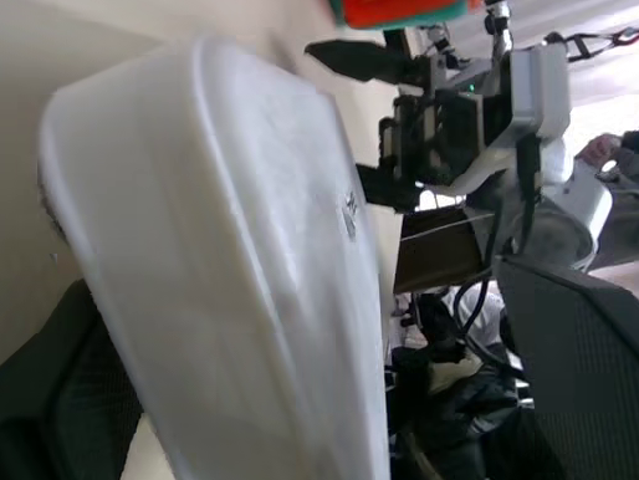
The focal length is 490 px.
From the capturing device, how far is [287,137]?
8.2 centimetres

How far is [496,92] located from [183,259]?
0.19 m

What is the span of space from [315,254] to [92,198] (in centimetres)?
3.3

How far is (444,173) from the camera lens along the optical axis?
0.25 meters

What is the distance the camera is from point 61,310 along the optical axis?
7.1 cm

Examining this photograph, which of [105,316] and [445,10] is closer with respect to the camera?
[105,316]

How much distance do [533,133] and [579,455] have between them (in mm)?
158

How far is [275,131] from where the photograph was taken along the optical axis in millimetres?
76

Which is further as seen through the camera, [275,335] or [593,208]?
[593,208]

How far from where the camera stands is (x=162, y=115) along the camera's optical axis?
0.190 feet

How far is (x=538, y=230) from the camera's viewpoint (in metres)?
0.30

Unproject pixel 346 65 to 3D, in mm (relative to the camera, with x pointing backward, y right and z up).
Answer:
(-252, 14, 90)

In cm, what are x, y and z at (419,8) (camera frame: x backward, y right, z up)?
(-35.7, 7.3, 16.9)

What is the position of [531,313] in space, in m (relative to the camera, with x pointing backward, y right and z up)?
(-0.092, 0.039, -0.014)

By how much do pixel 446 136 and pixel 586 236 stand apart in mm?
128

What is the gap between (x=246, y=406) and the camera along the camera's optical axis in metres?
0.06

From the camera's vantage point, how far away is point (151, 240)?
0.197 feet

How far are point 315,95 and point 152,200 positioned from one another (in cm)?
6.9

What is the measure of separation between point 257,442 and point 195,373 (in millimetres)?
13

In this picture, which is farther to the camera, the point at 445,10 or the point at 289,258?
the point at 445,10

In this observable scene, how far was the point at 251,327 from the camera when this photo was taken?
0.06 m
